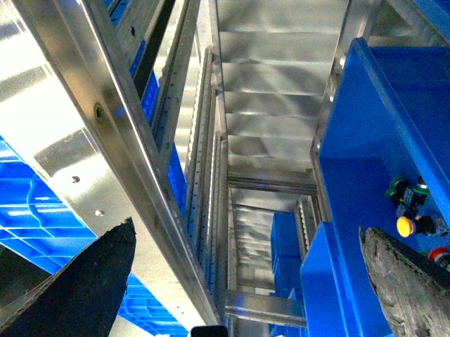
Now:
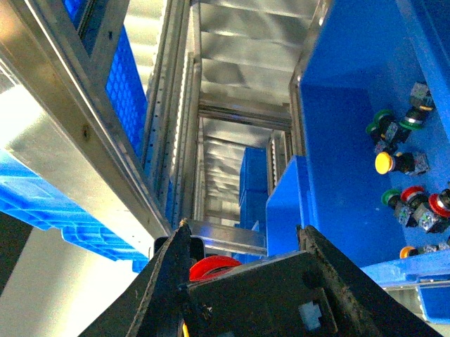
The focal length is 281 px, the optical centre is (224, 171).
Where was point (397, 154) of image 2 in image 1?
[417, 218]
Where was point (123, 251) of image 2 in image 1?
[164, 324]
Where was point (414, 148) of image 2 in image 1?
[432, 211]
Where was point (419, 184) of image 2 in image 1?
[443, 245]
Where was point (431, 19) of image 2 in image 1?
[412, 116]
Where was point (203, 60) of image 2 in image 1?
[229, 137]
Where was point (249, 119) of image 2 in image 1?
[275, 187]
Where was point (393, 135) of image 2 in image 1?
[410, 200]
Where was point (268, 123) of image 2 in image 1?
[294, 189]
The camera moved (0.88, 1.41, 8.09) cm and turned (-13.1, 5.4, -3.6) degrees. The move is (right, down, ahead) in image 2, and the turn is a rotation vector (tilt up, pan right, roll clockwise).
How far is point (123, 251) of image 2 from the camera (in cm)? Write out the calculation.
Same point in image 1: (164, 324)
Lens distortion: small
With the camera's turn undone = (164, 324) rotated by (13.1, -5.4, 3.6) degrees = (135, 247)
Disparity in x = 135 − 123 = 12 px
Pixels from centre = 135 − 224 = -89 px
Depth = (focal length × move right − pixels from centre × move ahead) / disparity = (281 × 0.88 − (-89) × 8.09) / 12 = (247.28 − (-720.01)) / 12 = 967.29 / 12 = 80.6 cm
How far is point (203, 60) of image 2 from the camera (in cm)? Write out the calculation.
Same point in image 1: (229, 137)
Lens distortion: small
With the camera's turn undone = (229, 137) rotated by (13.1, -5.4, 3.6) degrees = (206, 68)
Disparity in y = 68 − 60 = 8 px, too small to triangulate
Depth by eye ≈ 136.8 cm
